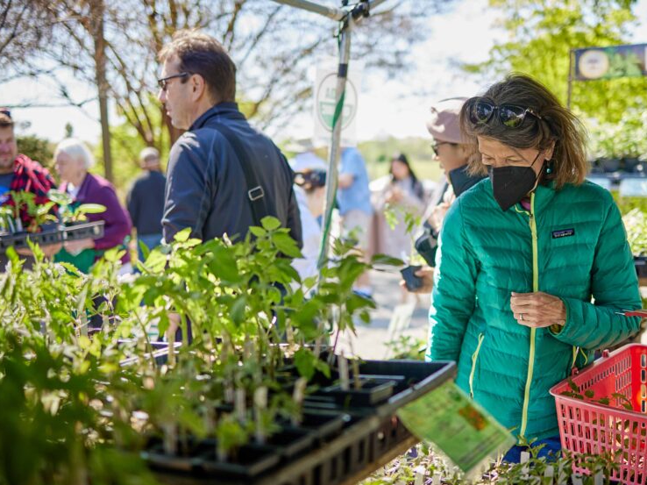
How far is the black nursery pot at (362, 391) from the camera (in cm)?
154.1
